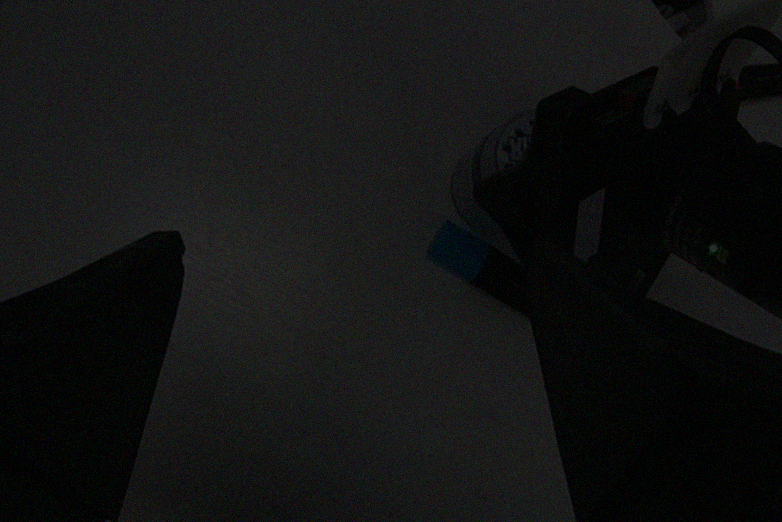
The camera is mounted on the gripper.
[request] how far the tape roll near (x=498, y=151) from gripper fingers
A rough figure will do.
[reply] 224 mm
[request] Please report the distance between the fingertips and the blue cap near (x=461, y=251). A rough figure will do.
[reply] 250 mm
